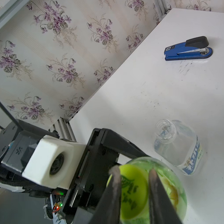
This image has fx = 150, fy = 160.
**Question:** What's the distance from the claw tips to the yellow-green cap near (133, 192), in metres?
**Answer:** 0.008 meters.

